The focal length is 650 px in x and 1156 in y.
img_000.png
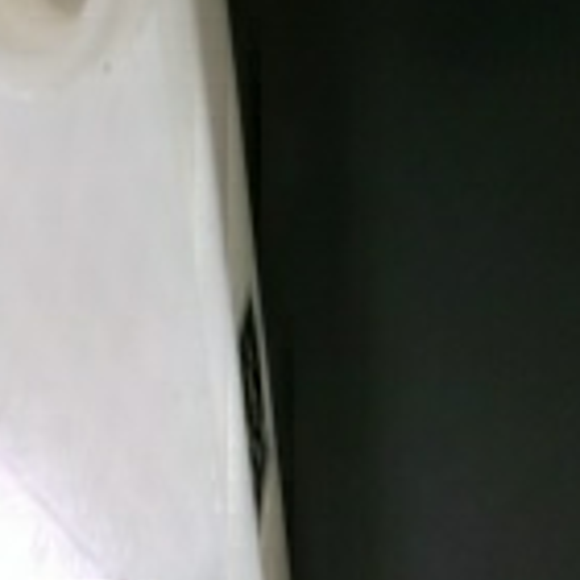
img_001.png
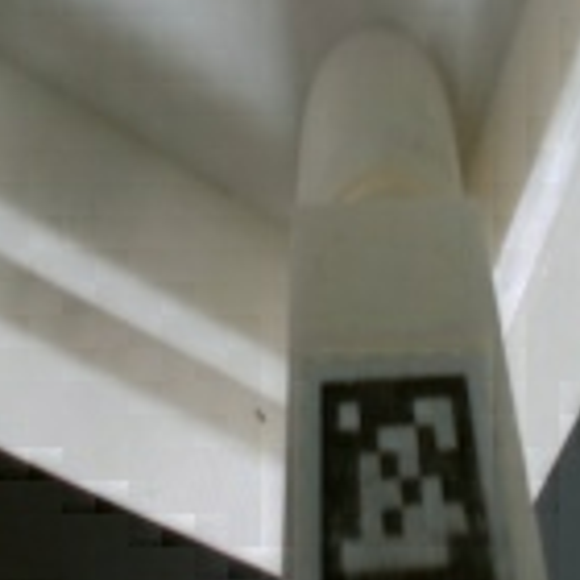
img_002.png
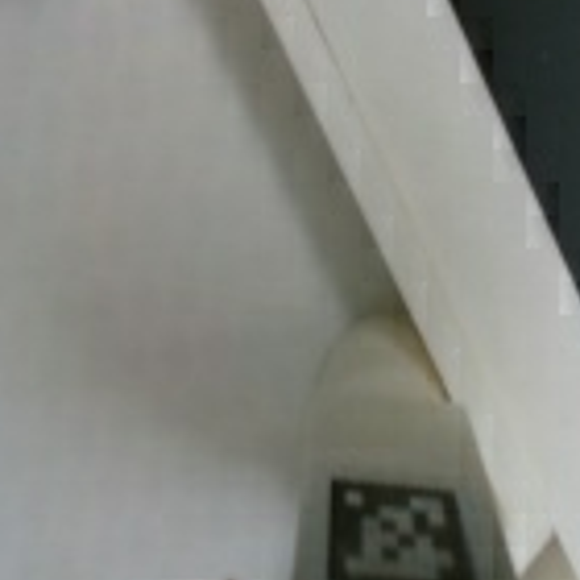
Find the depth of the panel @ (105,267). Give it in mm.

around 158 mm

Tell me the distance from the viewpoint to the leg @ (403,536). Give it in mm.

around 83 mm

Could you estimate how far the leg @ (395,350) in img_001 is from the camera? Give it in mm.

around 88 mm

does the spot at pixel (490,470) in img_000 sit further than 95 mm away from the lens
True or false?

true

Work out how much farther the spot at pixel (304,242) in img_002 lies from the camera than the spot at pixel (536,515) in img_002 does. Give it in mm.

around 23 mm

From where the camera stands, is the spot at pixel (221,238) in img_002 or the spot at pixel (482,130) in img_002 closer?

the spot at pixel (482,130) in img_002

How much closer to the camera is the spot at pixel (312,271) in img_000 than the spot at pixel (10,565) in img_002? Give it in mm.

27 mm

